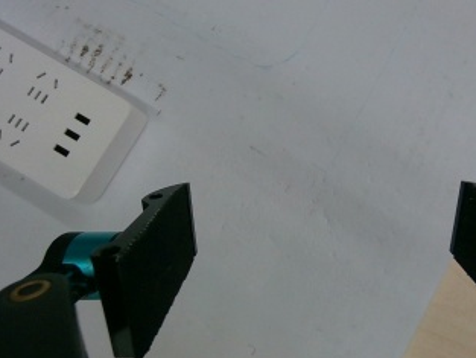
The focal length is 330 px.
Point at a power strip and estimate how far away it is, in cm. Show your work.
Position in the image: (55, 125)
Edges: (1, 161), (58, 62)
Size in pixels = √((58 − 1)² + (161 − 62)²) = 114 px
True size ≈ 8.5 cm
Distance = focal length × true size ÷ size in pixels = 330 × 8.5 ÷ 114 = 24.6 cm
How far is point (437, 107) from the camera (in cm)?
27.5
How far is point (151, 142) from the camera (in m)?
0.272
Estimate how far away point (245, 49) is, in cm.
28.2
